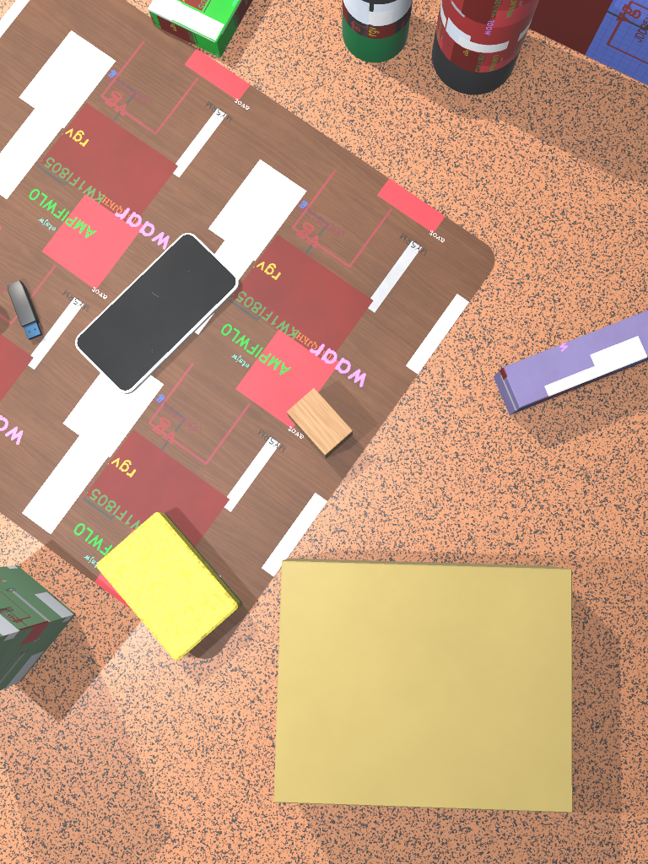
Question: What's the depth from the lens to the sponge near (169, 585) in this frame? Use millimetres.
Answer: 737

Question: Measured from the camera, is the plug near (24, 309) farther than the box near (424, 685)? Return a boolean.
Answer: True

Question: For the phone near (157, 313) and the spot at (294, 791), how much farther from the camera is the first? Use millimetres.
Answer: 116

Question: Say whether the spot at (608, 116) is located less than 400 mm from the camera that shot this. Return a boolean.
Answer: False

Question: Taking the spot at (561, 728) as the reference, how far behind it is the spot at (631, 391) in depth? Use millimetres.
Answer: 108

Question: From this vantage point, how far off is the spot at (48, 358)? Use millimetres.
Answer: 793

